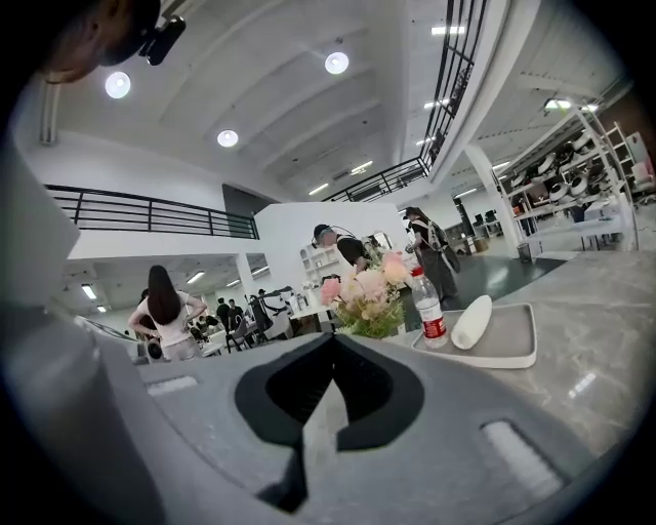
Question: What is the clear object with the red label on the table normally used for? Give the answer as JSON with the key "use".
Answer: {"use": "holding a drink"}

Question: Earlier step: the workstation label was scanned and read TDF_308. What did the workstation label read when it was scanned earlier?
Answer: It read TDF_308.

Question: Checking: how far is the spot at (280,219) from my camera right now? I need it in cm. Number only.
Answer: 444

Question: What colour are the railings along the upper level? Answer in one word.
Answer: Black

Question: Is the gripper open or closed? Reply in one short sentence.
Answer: The gripper is open.

